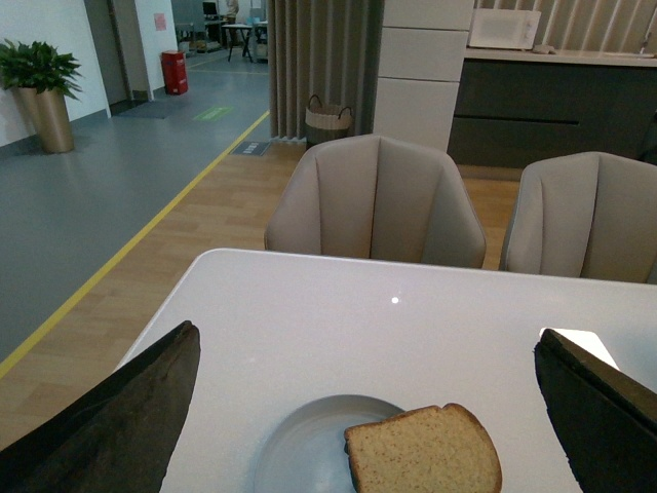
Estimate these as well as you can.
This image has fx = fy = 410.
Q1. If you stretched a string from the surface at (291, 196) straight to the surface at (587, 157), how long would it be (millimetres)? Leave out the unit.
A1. 667

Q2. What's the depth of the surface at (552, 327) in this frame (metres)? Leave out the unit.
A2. 0.655

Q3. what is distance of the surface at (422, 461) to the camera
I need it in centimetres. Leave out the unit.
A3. 39.7

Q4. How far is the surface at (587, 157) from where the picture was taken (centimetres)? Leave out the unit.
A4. 90.5

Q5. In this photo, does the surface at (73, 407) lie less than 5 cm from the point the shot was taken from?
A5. nope

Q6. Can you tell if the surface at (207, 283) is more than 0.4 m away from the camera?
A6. yep

